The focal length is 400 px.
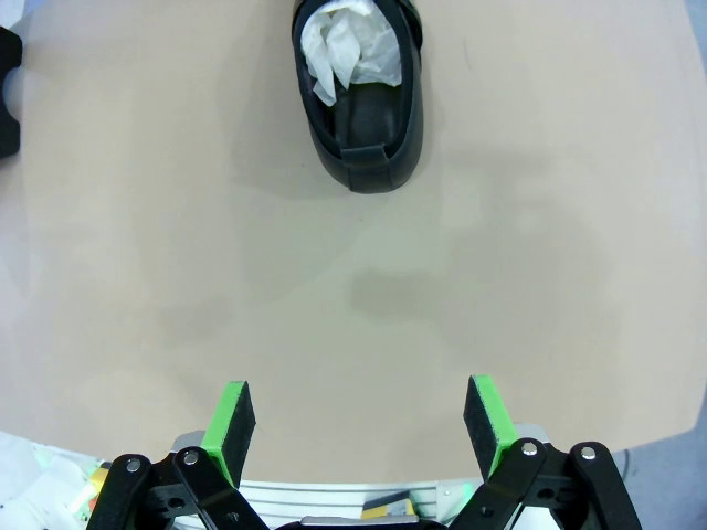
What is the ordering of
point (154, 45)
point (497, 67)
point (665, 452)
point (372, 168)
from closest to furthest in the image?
1. point (372, 168)
2. point (497, 67)
3. point (154, 45)
4. point (665, 452)

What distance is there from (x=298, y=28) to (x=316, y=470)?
37.6cm

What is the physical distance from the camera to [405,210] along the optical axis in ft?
1.01

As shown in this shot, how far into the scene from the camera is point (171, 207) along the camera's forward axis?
0.33m

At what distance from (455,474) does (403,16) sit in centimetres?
38.2

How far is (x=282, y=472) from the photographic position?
36.8 cm

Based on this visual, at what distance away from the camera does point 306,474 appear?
1.199ft

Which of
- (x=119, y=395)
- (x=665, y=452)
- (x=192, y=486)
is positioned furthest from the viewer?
(x=665, y=452)

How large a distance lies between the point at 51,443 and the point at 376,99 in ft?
1.98

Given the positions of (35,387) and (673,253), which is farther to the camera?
(35,387)

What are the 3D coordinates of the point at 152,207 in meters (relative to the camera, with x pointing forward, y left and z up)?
(0.334, 0.184, 0.061)

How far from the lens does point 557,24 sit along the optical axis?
0.26 m

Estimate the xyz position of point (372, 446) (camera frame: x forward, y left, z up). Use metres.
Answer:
(0.349, -0.018, -0.161)

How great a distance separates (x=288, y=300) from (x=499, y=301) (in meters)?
0.17

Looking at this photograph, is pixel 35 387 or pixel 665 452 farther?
pixel 665 452

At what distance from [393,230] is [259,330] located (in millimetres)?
144

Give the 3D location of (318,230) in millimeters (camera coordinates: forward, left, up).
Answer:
(319, 28, 34)

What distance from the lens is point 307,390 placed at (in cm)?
34.6

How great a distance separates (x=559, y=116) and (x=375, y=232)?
0.18m

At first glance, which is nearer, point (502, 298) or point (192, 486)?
point (192, 486)

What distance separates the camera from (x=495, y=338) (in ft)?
1.04

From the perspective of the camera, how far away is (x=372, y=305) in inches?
12.78

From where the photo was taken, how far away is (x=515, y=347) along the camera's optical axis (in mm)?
316
